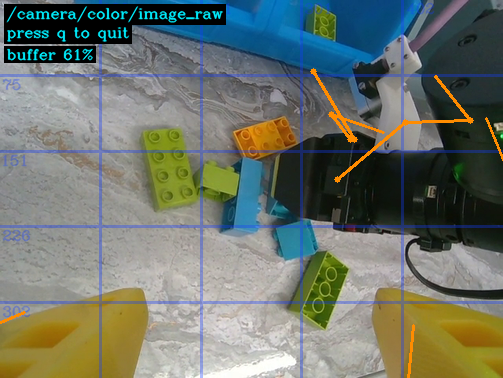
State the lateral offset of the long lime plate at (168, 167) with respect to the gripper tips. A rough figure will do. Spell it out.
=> left: seven centimetres
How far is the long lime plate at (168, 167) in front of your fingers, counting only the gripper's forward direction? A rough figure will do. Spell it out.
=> sixteen centimetres
